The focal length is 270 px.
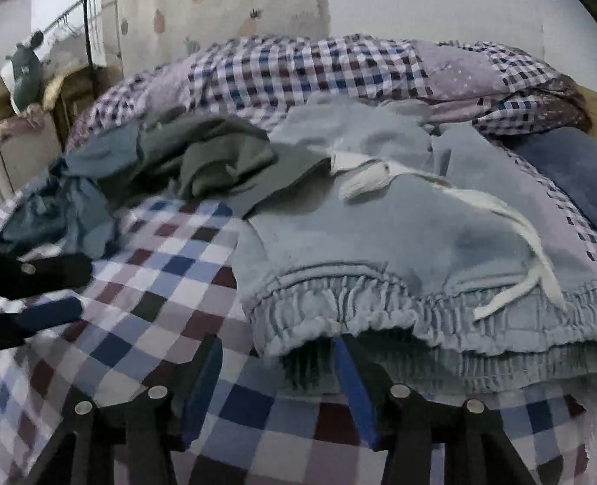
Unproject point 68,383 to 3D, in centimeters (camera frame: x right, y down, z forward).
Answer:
(-14.9, 8.7, 10.7)

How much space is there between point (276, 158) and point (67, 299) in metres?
0.257

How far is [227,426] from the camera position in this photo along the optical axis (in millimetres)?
108

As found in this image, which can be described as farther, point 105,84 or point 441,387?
point 105,84

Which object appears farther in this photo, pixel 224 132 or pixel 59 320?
pixel 224 132

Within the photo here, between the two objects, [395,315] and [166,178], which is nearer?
[395,315]

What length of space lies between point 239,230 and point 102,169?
0.796 feet

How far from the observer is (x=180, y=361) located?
14.2cm

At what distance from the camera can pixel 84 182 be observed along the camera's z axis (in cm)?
28.5

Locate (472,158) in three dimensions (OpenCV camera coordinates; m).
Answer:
(0.207, -0.105, 0.260)

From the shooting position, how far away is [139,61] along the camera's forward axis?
1006 mm

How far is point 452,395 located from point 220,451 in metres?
0.135

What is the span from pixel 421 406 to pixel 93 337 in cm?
20.3

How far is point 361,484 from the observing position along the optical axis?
0.087 m

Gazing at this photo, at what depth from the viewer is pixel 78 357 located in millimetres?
125

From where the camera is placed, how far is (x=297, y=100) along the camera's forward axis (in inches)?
25.58

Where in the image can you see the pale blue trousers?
[406,230]

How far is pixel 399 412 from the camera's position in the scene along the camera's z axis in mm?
61
